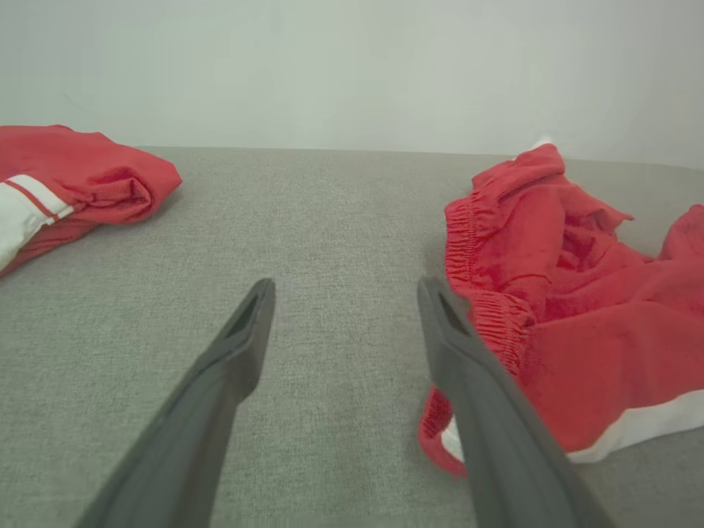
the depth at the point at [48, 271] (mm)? Somewhere near 230 millimeters.
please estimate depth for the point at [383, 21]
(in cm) It's about 55.9 centimeters away.
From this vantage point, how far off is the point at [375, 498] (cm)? It's about 15.0 centimeters away.
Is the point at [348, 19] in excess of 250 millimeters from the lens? yes
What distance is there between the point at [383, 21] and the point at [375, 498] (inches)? Around 24.9 inches.
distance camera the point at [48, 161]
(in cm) That's 25.6 centimeters.
